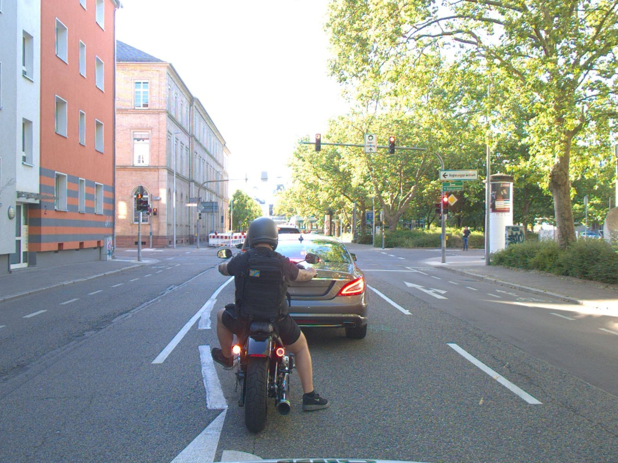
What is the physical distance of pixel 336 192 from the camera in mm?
78088

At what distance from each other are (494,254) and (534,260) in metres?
4.50

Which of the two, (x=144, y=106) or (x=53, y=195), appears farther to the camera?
(x=144, y=106)

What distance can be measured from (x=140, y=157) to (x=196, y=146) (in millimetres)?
14310

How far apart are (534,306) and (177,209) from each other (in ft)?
142

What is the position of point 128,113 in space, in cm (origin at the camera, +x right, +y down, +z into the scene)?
(-1393, -868, 4769)

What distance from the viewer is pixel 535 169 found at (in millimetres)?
21895

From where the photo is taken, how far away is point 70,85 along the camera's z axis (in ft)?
80.3

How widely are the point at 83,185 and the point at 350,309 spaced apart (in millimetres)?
21338

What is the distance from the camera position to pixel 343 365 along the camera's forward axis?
23.7 feet

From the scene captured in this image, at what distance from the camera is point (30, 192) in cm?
2075

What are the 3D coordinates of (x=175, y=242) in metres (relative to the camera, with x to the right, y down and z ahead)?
(-10.37, 0.79, 48.30)

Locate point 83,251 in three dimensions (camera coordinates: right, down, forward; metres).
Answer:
(-9.75, 0.81, 26.73)

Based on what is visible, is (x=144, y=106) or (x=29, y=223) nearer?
(x=29, y=223)

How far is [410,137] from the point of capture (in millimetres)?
50986

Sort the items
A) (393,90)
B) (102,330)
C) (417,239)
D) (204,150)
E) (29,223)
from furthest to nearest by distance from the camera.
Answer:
(204,150) → (417,239) → (393,90) → (29,223) → (102,330)

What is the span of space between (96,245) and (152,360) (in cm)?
2205

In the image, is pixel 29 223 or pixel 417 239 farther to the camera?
pixel 417 239

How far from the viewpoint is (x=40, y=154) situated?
21.6m

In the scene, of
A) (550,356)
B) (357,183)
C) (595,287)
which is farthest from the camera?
(357,183)

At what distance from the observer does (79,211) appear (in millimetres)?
25611

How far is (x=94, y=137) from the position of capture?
90.5 feet

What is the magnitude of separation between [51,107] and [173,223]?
28.9 metres
